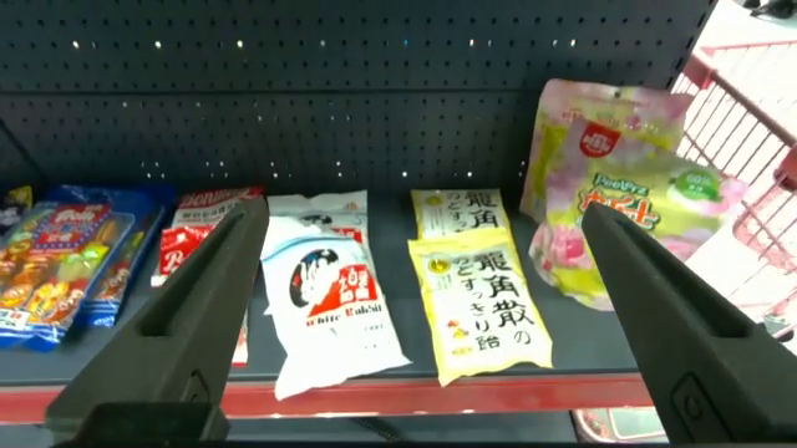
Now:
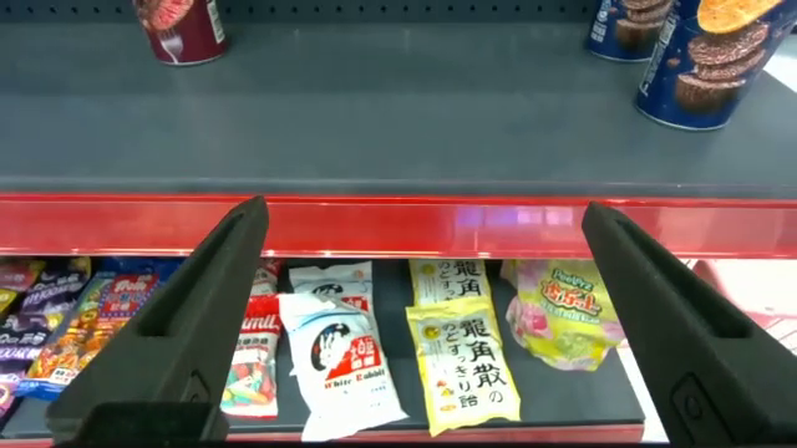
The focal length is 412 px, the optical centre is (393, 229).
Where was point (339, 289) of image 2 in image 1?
[327, 220]
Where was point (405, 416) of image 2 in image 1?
[407, 362]
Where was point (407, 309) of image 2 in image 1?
[410, 242]
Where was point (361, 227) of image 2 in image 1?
out of view
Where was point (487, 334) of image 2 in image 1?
[508, 268]
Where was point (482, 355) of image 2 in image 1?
[503, 290]
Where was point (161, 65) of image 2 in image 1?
out of view
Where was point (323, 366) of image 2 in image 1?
[304, 301]
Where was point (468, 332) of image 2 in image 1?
[485, 266]
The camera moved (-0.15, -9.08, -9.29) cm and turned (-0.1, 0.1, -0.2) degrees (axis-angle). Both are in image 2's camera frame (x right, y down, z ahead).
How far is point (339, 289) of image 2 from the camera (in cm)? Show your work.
Same point in image 1: (327, 220)
Lens distortion: small
Without the rotation = (327, 220) rotated by (0.1, -0.1, 0.2) degrees = (326, 219)
Disparity in y = 219 − 289 = -70 px
Pixels from centre = 219 − 229 = -10 px
Depth = (focal length × move down − pixels from centre × move ahead) ÷ disparity = (412 × (-9.08) − (-10) × (-9.29)) ÷ (-70) = (-3740.96 − 92.9) ÷ (-70) = -3833.86 ÷ (-70) = 54.8 cm
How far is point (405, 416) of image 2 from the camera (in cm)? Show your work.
Same point in image 1: (407, 362)
Lens distortion: small
Without the rotation = (407, 362) rotated by (0.1, -0.1, 0.2) degrees = (406, 361)
Disparity in y = 361 − 416 = -55 px
Pixels from centre = 361 − 229 = 132 px
Depth = (focal length × move down − pixels from centre × move ahead) ÷ disparity = (412 × (-9.08) − 132 × (-9.29)) ÷ (-55) = (-3740.96 − (-1226.28)) ÷ (-55) = -2514.68 ÷ (-55) = 45.7 cm
